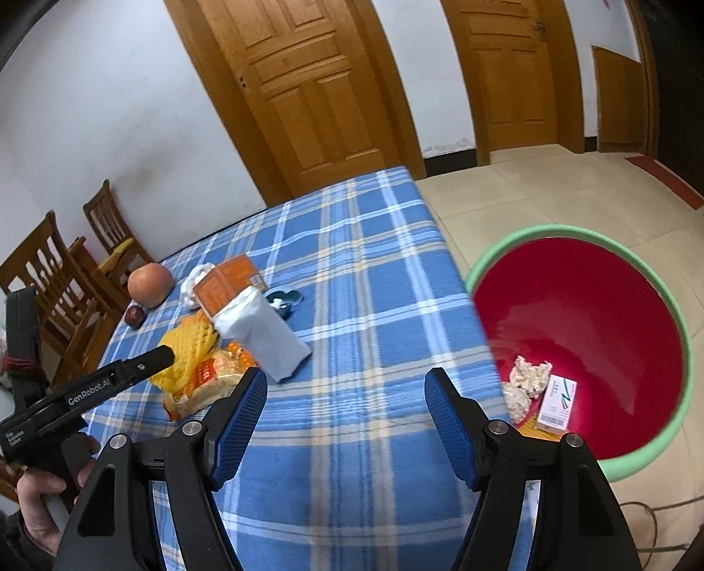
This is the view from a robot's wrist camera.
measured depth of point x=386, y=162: 66.9 in
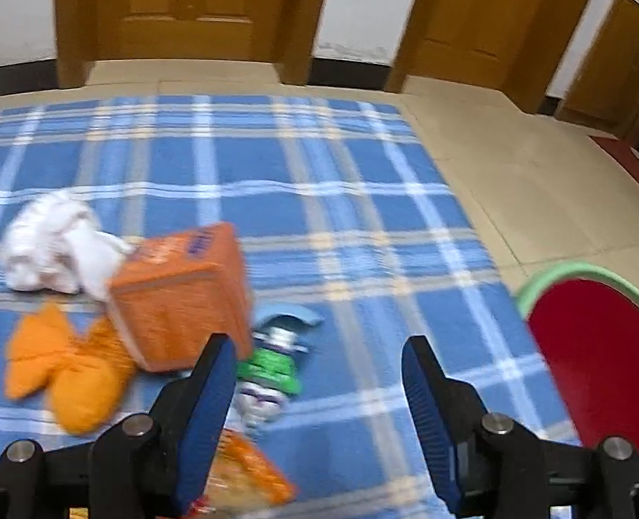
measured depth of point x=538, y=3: 65.7 in
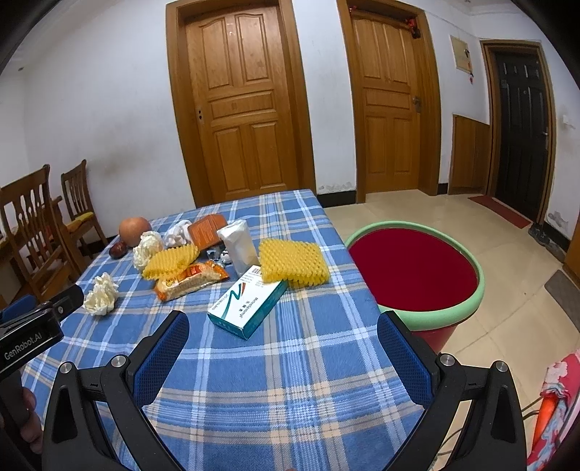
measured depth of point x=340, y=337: 7.6 in
